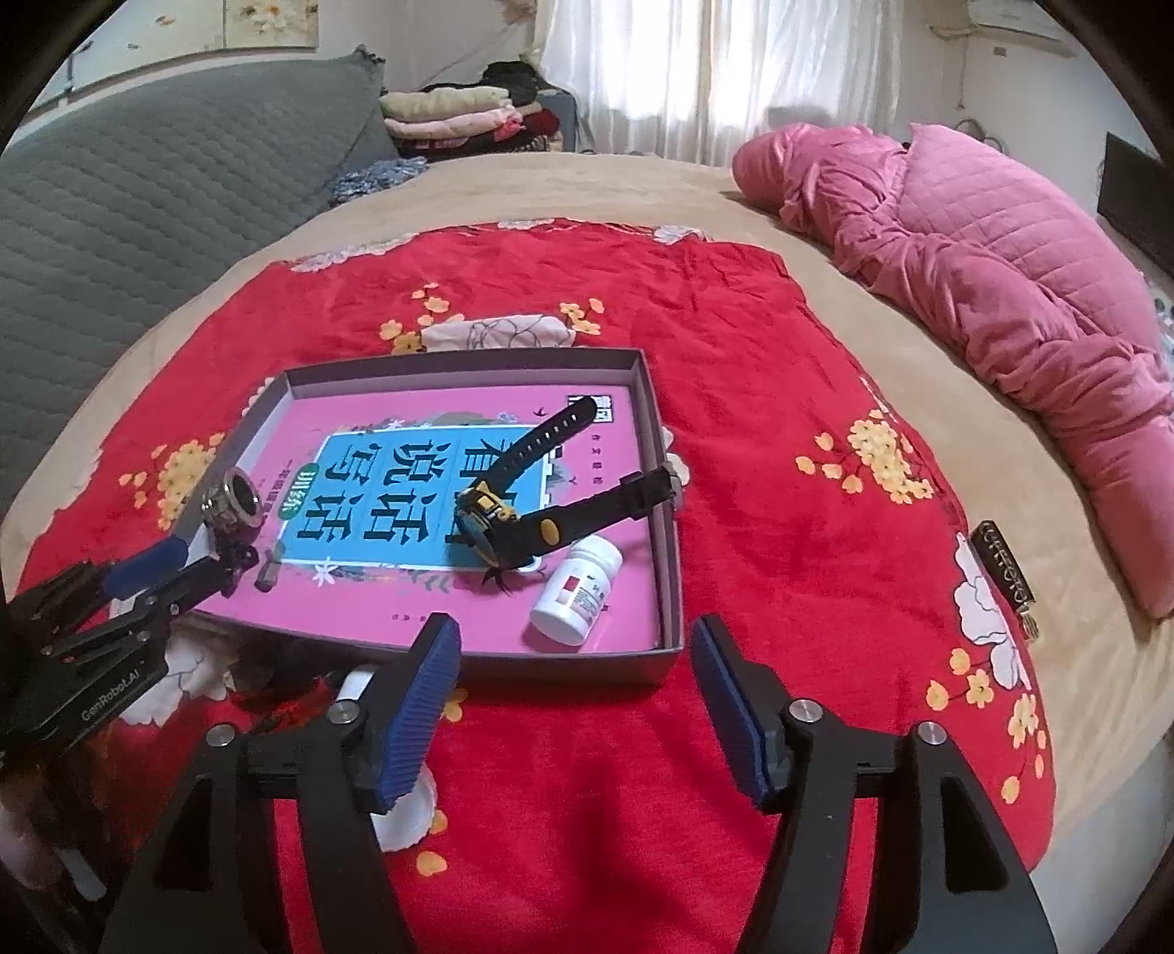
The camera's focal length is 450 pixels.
the small pill bottle near [564, 614] grip opening ... 1.0 in
the cloth near [577, 809] camera range ... 6.2 in
depth of the small pill bottle near [564, 614] ... 7.2 in
the small pill bottle near [564, 614] measured length ... 2.0 in
